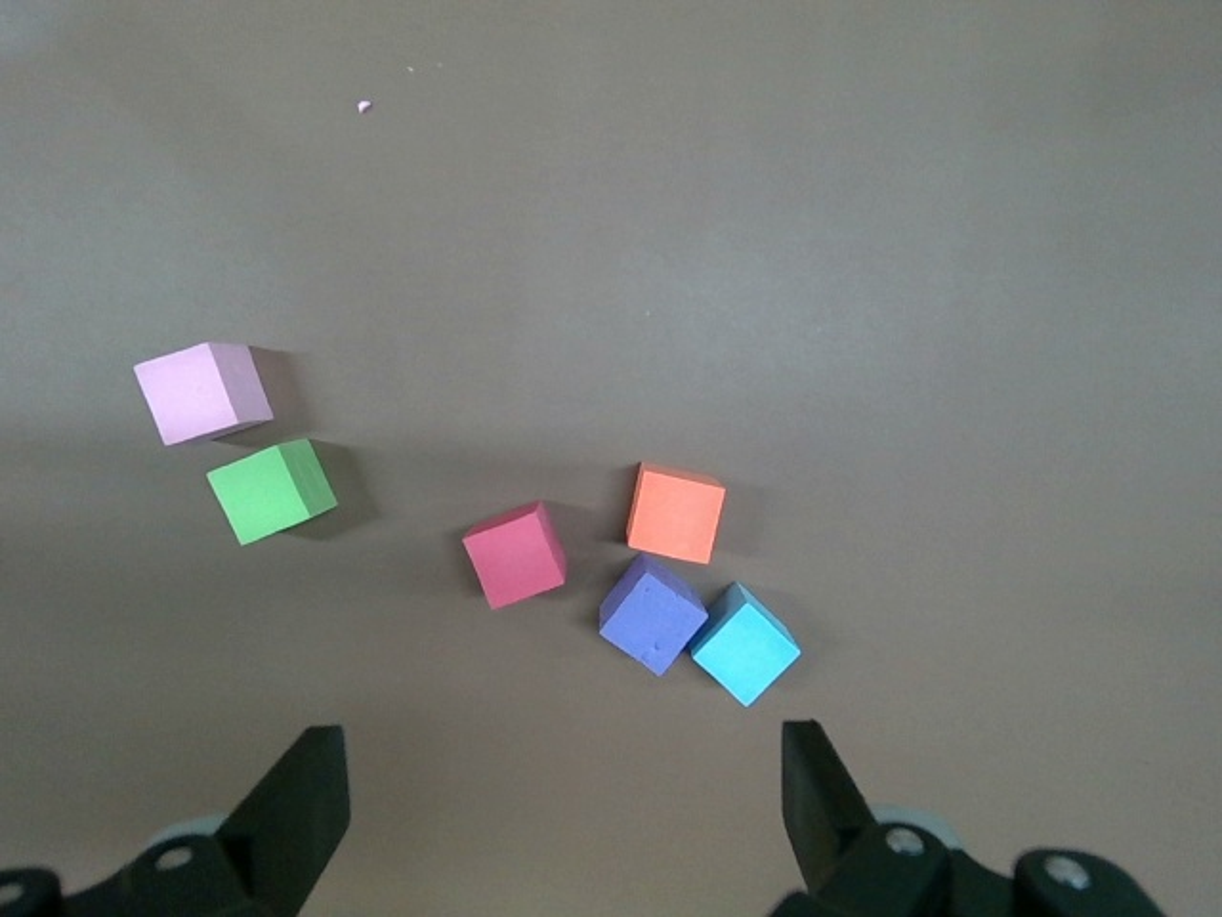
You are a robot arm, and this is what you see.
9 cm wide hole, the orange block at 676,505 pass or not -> yes
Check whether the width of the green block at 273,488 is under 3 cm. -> no
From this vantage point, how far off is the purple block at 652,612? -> 55.4 cm
